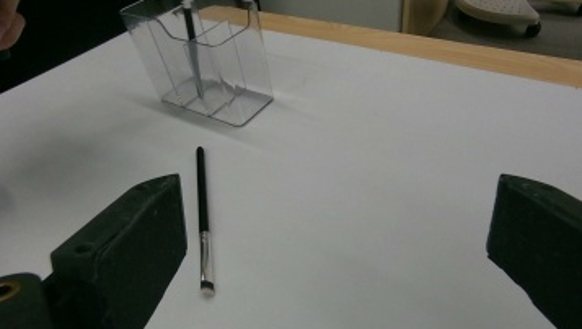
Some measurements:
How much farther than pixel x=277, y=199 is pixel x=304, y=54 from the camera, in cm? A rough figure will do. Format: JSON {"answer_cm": 17}
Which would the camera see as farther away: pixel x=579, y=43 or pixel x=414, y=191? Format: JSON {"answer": "pixel x=579, y=43"}
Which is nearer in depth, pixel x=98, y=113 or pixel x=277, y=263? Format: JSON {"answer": "pixel x=277, y=263"}
